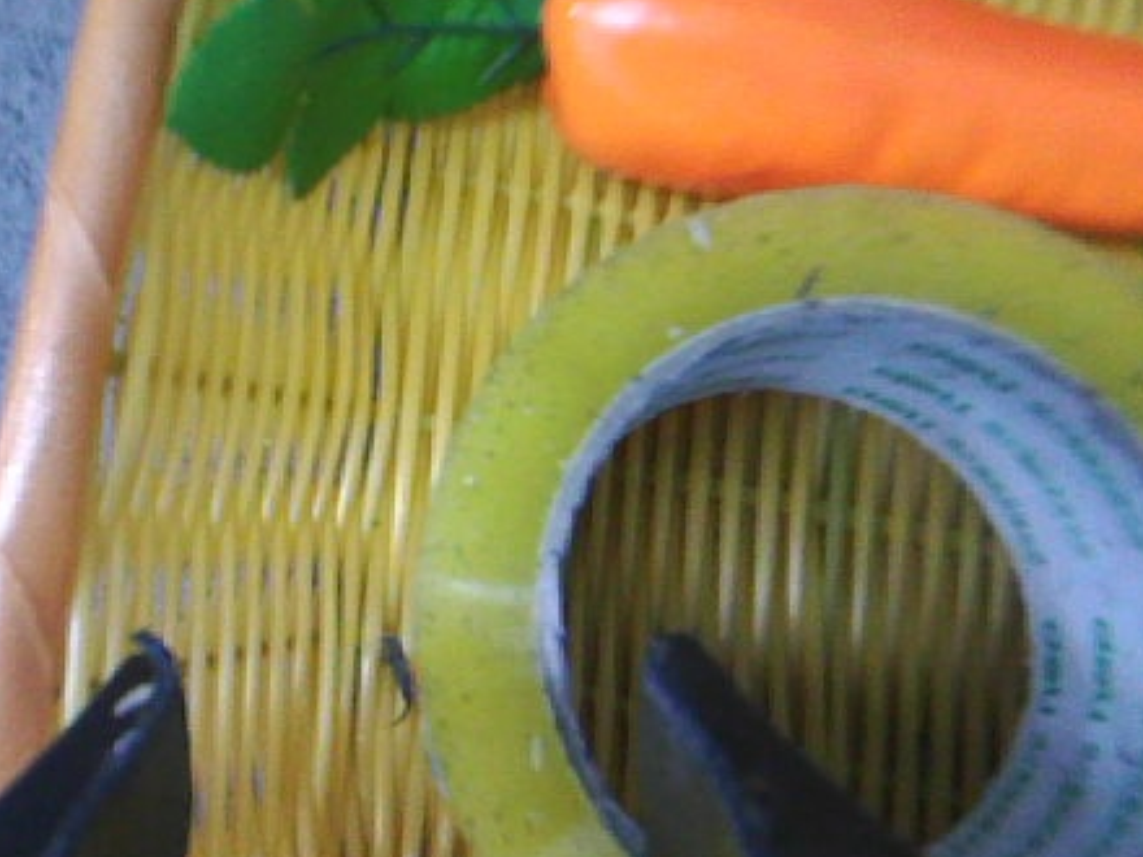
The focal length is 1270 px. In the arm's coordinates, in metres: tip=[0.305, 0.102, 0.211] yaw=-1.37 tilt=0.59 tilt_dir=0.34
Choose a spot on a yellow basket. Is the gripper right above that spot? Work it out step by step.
Yellow basket: at (248, 364)
Where the gripper would land: (435, 723)
Offset right in the image ~ -0.028 m
Offset up in the image ~ 0.053 m
Image right, in the arm's axes = (cos(yaw), sin(yaw)) = (cos(-1.37), sin(-1.37)) = (0.199, -0.980)
Image up, in the arm's axes = (-sin(yaw), cos(yaw)) = (0.980, 0.199)
Move = offset right * image right + offset up * image up = -0.028 * (0.199, -0.980) + 0.053 * (0.980, 0.199) = (0.046, 0.038) m
Target = tip + move = (0.305, 0.102) + (0.046, 0.038) = (0.351, 0.140) m
Distance to move = sqrt(0.046**2 + 0.038**2) = 0.060 m
Lined up (within 0.02 m)? 0.060 >= 0.02, so no
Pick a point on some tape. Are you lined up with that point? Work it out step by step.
Tape: at (941, 315)
Where the gripper would land: (435, 723)
Offset right in the image ~ 0.065 m
Offset up in the image ~ 0.049 m
Image right, in the arm's axes = (cos(yaw), sin(yaw)) = (cos(-1.37), sin(-1.37)) = (0.199, -0.980)
Image up, in the arm's axes = (-sin(yaw), cos(yaw)) = (0.980, 0.199)
Move = offset right * image right + offset up * image up = 0.065 * (0.199, -0.980) + 0.049 * (0.980, 0.199) = (0.061, -0.054) m
Target = tip + move = (0.305, 0.102) + (0.061, -0.054) = (0.366, 0.048) m
Distance to move = sqrt(0.061**2 + (-0.054)**2) = 0.081 m
Lined up (within 0.02 m)? 0.081 >= 0.02, so no
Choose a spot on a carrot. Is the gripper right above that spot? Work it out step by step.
Carrot: at (720, 61)
Where the gripper would land: (435, 723)
Offset right in the image ~ 0.043 m
Offset up in the image ~ 0.092 m
Image right, in the arm's axes = (cos(yaw), sin(yaw)) = (cos(-1.37), sin(-1.37)) = (0.199, -0.980)
Image up, in the arm's axes = (-sin(yaw), cos(yaw)) = (0.980, 0.199)
Move = offset right * image right + offset up * image up = 0.043 * (0.199, -0.980) + 0.092 * (0.980, 0.199) = (0.099, -0.024) m
Target = tip + move = (0.305, 0.102) + (0.099, -0.024) = (0.404, 0.078) m
Distance to move = sqrt(0.099**2 + (-0.024)**2) = 0.102 m
Lined up (within 0.02 m)? 0.102 >= 0.02, so no
